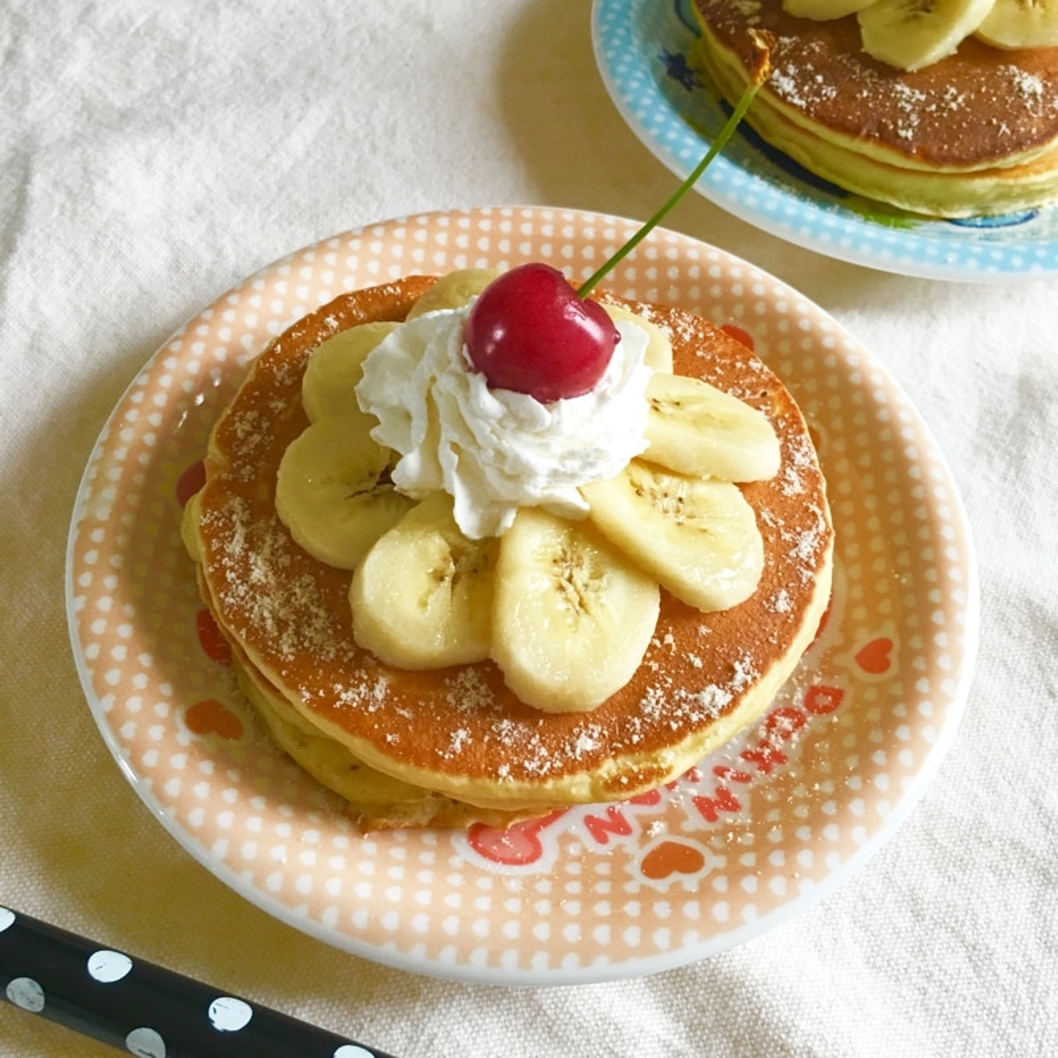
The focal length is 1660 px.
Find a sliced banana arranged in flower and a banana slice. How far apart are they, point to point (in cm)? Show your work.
Sliced banana arranged in flower: pixel (545, 556), depth ≈ 28.6 cm
Banana slice: pixel (569, 614), depth ≈ 28.1 cm
Gap in the image plane ≈ 1.1 cm
Depth gap = 28.6 - 28.1 = 0.5 cm
Distance = √(gap in the image plane² + depth gap²) = √(1.1² + 0.5²) = 1.2 cm
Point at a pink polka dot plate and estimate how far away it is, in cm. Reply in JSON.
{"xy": [570, 856], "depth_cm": 28.8}
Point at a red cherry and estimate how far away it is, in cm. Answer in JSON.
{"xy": [538, 335], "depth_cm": 27.3}
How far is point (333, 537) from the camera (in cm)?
29.2
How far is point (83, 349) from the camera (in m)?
0.366
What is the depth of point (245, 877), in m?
0.271
